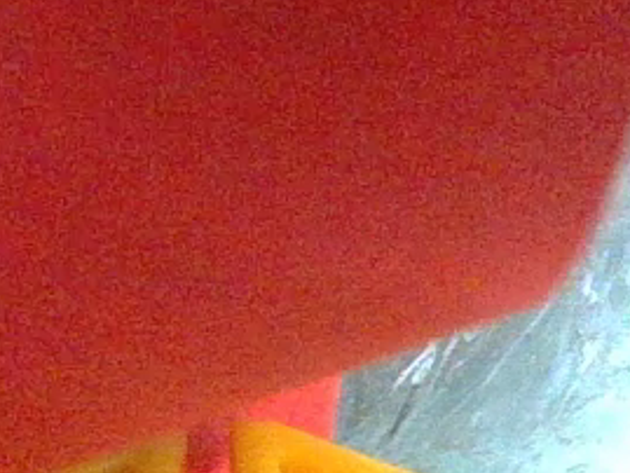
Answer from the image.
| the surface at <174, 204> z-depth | 8 centimetres |
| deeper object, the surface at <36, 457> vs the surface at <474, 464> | the surface at <474, 464> |
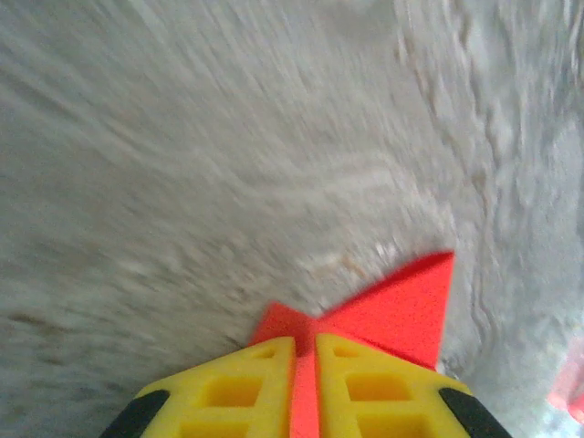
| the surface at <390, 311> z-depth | 11 centimetres |
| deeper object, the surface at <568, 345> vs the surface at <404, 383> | the surface at <568, 345> |
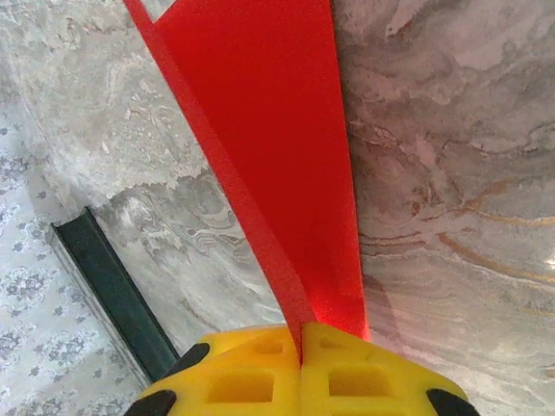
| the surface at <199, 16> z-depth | 14 centimetres |
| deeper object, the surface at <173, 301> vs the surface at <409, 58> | the surface at <173, 301> |
